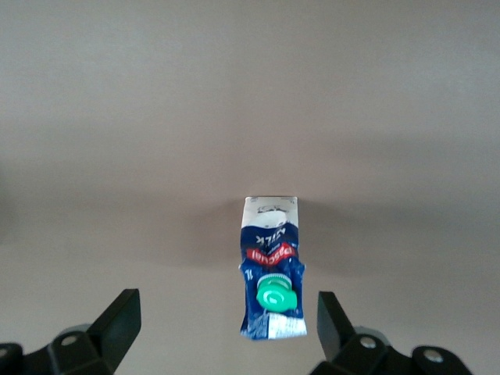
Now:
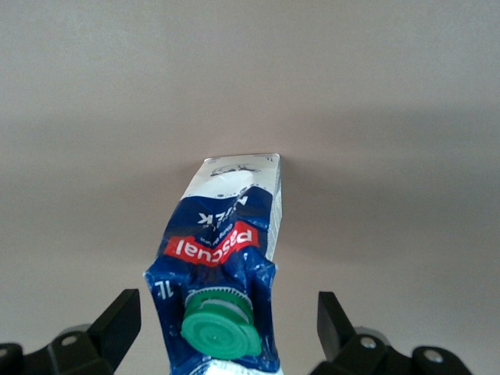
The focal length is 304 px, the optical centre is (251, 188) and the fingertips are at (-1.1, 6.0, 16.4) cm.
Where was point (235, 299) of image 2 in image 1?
[285, 281]
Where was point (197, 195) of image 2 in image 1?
[252, 225]
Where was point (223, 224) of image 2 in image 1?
[272, 243]
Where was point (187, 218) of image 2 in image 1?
[250, 238]
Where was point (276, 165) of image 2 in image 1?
[296, 205]
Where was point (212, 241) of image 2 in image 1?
[267, 252]
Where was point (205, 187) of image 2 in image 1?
[256, 220]
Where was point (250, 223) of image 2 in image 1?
[289, 243]
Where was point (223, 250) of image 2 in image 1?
[274, 257]
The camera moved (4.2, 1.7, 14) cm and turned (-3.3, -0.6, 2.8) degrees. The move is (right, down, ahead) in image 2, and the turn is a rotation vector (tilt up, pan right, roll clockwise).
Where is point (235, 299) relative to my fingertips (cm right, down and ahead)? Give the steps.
Same point in image 1: (285, 281)
Lens distortion: small
With the camera's turn undone = (285, 281) rotated by (3.3, 0.6, -2.8) degrees = (292, 260)
Disparity in x = 292 - 235 = 57 px
Pixels from centre = 292 - 251 = 41 px
Depth = (focal length · move right - pixels from centre · move ahead) / disparity = (304 · 4.2 - 41 · 14) / 57 = (1276.8 - 574) / 57 = 702.8 / 57 = 12.3 cm
Right of the camera = (x - centre x) · depth / focal length = (235 - 251) · 12.3 / 304 = -0.6 cm
Down from the camera = (y - centre y) · depth / focal length = (299 - 188) · 12.3 / 304 = 4.5 cm
Offset = (right, down, depth) - fingertips = (-0.6, 4.5, 12.3) - (-1.1, 6.0, 16.4) = (0.5, -1.5, -4.1) cm
Between the fingers? no
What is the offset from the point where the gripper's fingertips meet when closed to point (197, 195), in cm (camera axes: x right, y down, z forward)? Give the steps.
Same point in image 1: (252, 225)
Lens distortion: small
With the camera's turn undone = (252, 225) rotated by (3.3, 0.6, -2.8) degrees = (257, 207)
Disparity in x = 257 - 197 = 60 px
Pixels from centre = 257 - 251 = 6 px
Depth = (focal length · move right - pixels from centre · move ahead) / disparity = (304 · 4.2 - 6 · 14) / 60 = (1276.8 - 84) / 60 = 1192.8 / 60 = 19.9 cm
Right of the camera = (x - centre x) · depth / focal length = (197 - 251) · 19.9 / 304 = -3.5 cm
Down from the camera = (y - centre y) · depth / focal length = (195 - 188) · 19.9 / 304 = 0.5 cm
Offset = (right, down, depth) - fingertips = (-3.5, 0.5, 19.9) - (-1.1, 6.0, 16.4) = (-2.4, -5.5, 3.5) cm
Between the fingers? no
